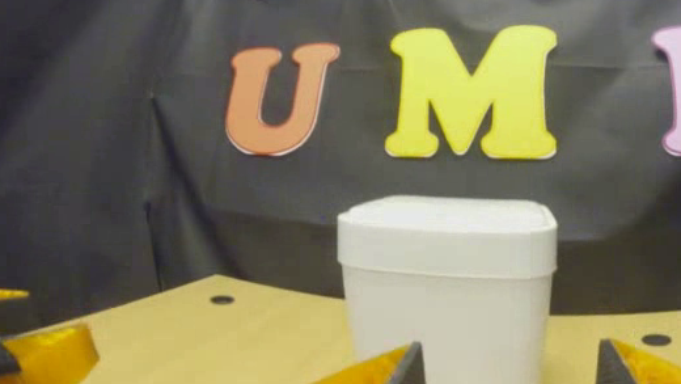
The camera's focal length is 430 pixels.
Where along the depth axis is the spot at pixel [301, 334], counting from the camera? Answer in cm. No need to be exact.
75
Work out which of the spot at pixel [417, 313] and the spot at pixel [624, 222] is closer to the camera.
spot at pixel [417, 313]
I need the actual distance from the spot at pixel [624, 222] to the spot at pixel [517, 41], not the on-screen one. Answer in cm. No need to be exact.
47
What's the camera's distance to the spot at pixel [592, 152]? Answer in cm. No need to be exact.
67
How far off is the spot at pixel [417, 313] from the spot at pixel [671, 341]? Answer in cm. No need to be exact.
52
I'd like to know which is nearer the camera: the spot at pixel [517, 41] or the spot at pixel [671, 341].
spot at pixel [671, 341]
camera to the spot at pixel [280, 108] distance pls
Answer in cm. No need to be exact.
100
